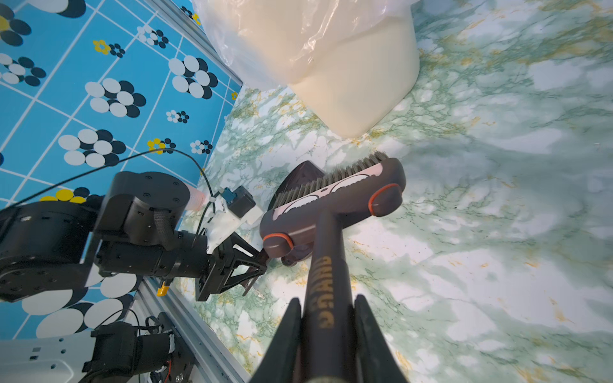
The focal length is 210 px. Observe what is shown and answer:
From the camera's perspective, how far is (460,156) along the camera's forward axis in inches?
11.10

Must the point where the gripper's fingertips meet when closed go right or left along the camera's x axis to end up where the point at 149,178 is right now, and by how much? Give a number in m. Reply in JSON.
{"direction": "left", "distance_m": 0.198}

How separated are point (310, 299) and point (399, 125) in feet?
1.066

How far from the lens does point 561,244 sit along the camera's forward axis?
0.669 ft

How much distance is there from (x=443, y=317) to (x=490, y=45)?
1.160 ft

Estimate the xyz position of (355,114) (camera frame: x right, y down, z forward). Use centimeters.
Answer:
(5.2, -10.8, 35.0)

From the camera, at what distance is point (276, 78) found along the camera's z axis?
267 millimetres

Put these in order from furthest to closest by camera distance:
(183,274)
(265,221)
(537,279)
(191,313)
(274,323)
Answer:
1. (191,313)
2. (274,323)
3. (183,274)
4. (537,279)
5. (265,221)

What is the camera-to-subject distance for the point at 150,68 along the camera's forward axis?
641 mm

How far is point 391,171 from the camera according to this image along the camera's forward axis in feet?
0.545

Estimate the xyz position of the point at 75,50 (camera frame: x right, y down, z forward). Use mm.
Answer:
(-611, -310, 528)

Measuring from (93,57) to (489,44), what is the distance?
87.5 centimetres

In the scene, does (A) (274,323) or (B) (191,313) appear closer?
(A) (274,323)

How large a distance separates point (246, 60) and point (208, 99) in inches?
24.96

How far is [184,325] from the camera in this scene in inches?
18.96

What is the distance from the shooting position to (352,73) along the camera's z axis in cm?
29.1

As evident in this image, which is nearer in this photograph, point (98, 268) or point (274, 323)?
point (98, 268)

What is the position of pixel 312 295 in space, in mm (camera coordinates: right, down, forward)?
(-5, 42, 87)

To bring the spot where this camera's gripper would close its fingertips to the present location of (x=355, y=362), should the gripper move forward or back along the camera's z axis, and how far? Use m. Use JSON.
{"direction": "back", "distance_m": 0.030}

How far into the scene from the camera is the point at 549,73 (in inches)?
10.16

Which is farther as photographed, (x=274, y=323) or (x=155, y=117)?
(x=155, y=117)

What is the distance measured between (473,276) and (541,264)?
0.058 meters

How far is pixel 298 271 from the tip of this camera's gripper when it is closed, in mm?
283

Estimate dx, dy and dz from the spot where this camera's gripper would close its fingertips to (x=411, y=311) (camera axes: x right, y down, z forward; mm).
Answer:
(103, 88, 158)

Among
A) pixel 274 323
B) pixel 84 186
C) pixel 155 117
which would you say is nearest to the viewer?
pixel 274 323

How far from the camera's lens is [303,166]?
398 mm

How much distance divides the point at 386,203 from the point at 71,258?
0.319 meters
